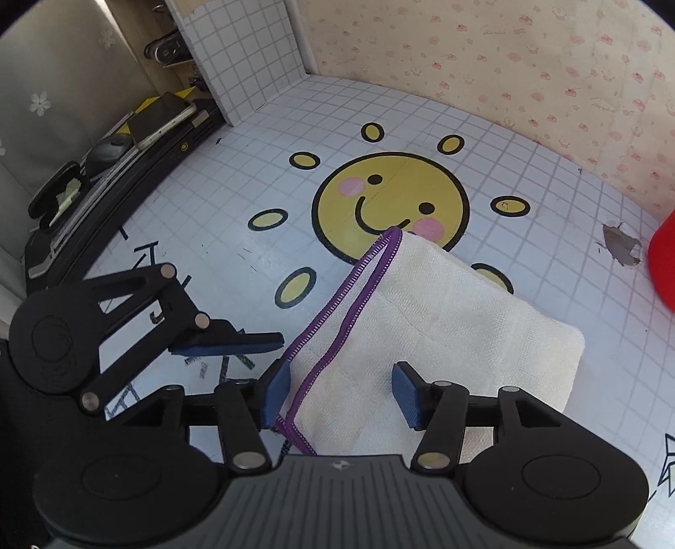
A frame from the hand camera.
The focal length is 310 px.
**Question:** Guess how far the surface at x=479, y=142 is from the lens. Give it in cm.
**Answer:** 24.2 centimeters

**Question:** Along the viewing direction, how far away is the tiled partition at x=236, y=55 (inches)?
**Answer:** 10.3 inches

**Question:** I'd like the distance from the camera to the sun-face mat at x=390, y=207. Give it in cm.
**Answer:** 22.4 centimeters

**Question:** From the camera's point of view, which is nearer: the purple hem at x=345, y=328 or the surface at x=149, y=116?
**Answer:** the purple hem at x=345, y=328

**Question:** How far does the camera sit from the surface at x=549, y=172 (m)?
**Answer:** 0.216 meters

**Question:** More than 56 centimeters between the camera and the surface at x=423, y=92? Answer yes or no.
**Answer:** no

